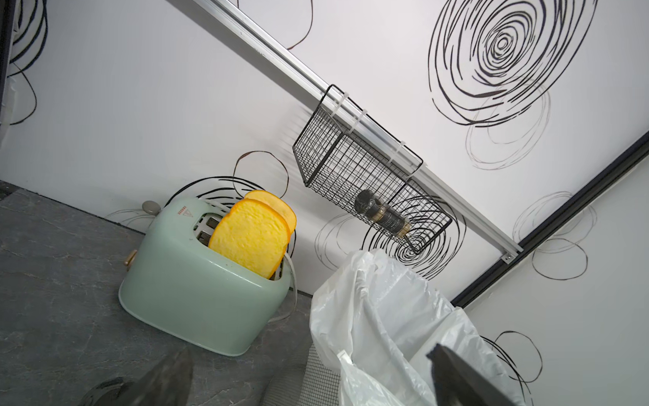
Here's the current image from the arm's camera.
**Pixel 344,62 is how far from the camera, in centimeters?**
47.3 cm

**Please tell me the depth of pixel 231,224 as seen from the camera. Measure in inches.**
14.6 in

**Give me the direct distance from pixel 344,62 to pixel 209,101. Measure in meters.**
0.252 m

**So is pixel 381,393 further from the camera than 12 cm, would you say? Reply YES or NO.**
YES

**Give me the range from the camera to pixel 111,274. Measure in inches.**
15.8 in

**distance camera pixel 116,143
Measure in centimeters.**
44.8 cm

